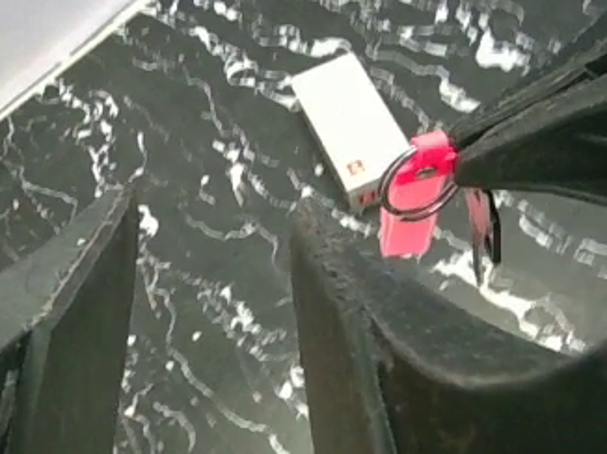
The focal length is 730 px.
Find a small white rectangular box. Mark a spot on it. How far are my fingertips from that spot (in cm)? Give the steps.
Where the fingertips would meet: pixel (210, 213), depth ≈ 14.9 cm
Small white rectangular box: pixel (358, 134), depth ≈ 53.0 cm
Forward = object depth − fingertip depth = 53.0 − 14.9 = 38.1 cm
Right of the fingertips ≈ 10.3 cm
Down from the fingertips ≈ -0.8 cm
Total distance = √(forward² + right² + down²) = √(38.1² + 10.3² + (-0.8)²) = 39.5 cm
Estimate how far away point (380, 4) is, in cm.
64.1
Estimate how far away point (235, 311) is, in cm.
51.4
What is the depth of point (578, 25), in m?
0.58
